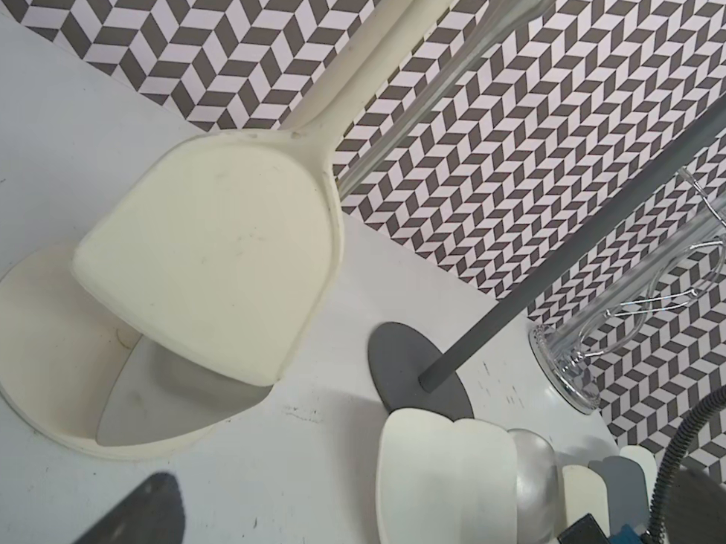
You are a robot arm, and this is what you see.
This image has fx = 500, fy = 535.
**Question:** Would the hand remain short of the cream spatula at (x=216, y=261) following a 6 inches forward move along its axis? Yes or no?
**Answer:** no

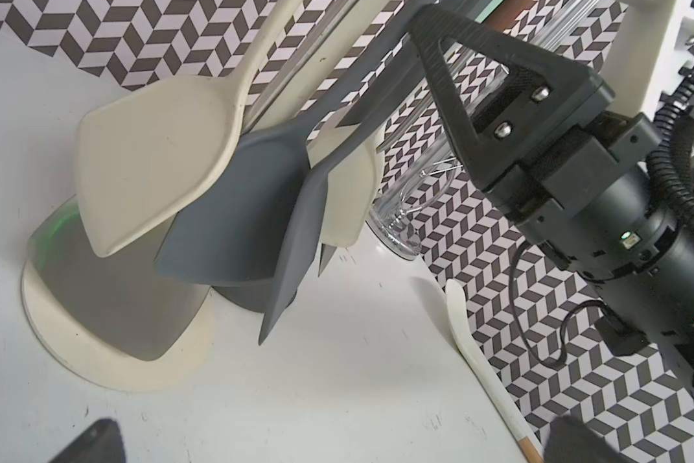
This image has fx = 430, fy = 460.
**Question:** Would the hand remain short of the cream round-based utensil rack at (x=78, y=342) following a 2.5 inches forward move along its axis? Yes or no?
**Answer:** yes

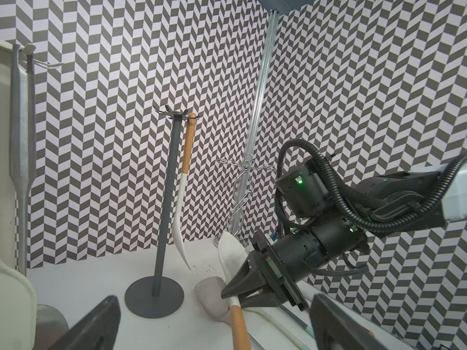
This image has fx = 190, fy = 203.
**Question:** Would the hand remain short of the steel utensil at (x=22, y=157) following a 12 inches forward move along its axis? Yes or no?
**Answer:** no

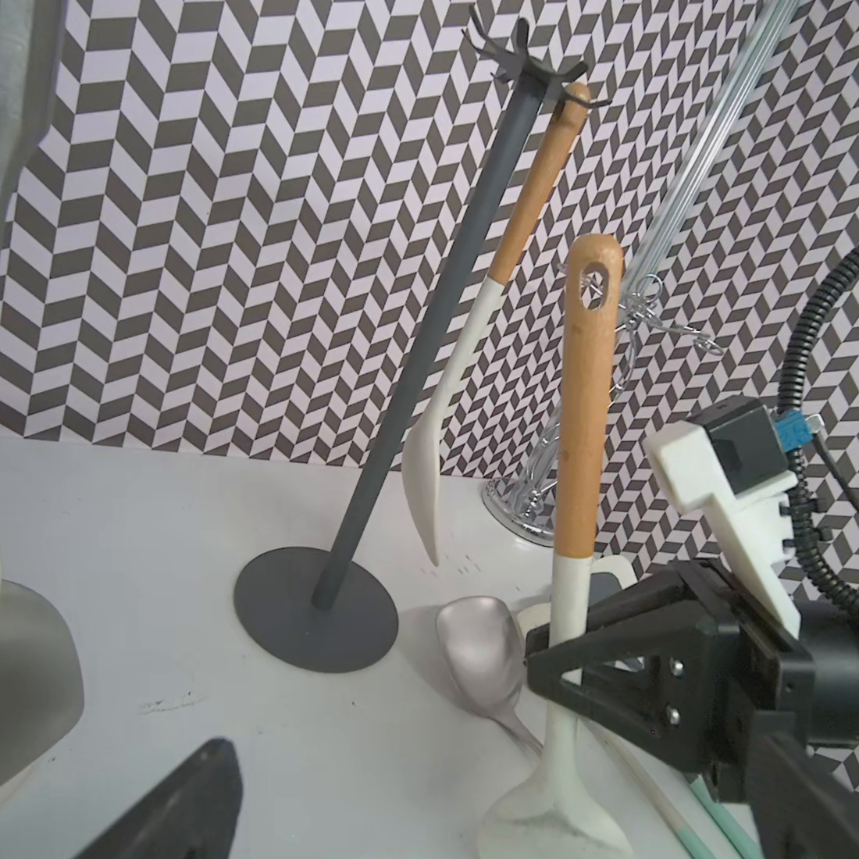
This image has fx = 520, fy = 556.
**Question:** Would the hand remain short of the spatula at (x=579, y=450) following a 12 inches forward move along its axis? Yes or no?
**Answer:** no

